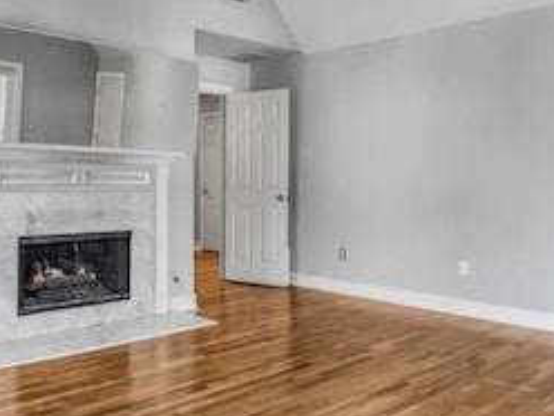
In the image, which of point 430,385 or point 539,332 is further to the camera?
point 539,332

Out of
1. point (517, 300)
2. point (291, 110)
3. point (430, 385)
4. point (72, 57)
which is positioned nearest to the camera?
point (430, 385)

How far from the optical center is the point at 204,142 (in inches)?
363

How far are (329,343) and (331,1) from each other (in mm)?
3262

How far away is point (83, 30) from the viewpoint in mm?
4355

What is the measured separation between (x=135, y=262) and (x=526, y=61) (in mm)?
3579

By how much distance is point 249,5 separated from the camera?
18.6 ft

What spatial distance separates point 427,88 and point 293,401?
11.2 ft

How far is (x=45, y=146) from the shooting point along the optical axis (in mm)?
4025

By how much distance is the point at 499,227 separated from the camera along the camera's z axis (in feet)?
17.0

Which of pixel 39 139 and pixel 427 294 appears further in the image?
pixel 427 294

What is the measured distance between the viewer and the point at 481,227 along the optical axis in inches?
207

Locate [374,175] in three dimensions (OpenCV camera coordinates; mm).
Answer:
(924, -336, 5927)

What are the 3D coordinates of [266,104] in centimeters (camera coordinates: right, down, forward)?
(-14, -116, 650)

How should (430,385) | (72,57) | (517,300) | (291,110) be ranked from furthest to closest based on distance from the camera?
(291,110), (517,300), (72,57), (430,385)

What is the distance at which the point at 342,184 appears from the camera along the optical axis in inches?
243

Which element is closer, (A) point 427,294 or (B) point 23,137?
(B) point 23,137

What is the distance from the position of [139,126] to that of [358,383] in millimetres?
2596

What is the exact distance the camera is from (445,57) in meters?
5.40

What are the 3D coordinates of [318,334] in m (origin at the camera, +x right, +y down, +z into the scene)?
(0.28, 0.93, 4.55)

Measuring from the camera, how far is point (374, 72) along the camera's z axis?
587 centimetres

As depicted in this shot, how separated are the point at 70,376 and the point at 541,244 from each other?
3.70 meters

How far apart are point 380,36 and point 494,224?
2064 millimetres
